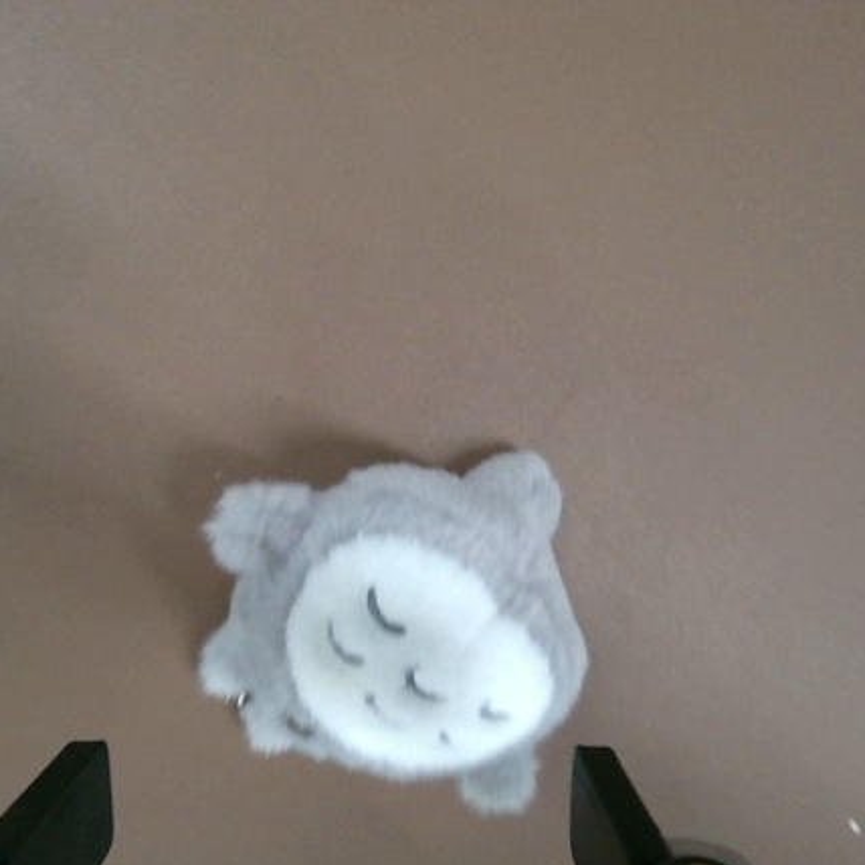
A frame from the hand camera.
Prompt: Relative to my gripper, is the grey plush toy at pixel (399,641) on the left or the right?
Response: right

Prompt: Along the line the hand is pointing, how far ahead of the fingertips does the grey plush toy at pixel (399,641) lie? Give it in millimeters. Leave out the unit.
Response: 8

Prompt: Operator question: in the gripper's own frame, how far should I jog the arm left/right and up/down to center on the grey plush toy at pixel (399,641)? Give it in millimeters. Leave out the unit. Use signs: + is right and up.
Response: 12, 30

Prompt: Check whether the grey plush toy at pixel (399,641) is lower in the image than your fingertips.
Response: no

